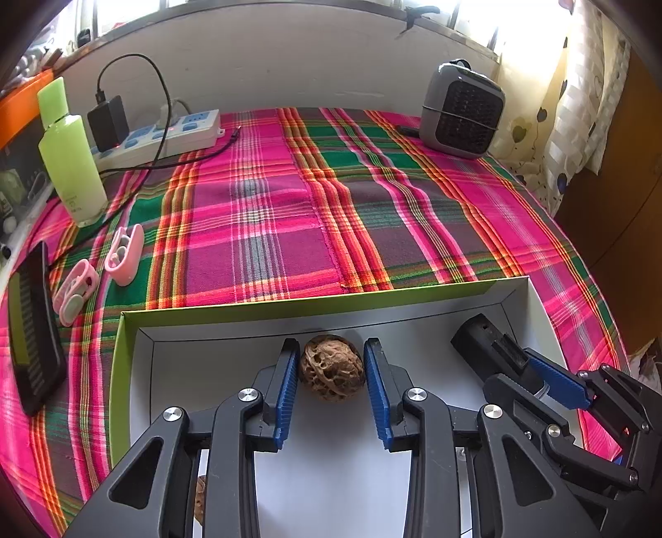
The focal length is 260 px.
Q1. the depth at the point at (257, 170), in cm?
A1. Looks like 21.8cm.

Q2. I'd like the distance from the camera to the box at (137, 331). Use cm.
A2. 10.0cm.

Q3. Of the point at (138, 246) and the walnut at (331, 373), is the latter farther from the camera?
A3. nope

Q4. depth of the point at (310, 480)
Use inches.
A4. About 3.7in from the camera.

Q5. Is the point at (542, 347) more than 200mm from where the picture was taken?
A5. nope

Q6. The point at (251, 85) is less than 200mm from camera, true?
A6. nope

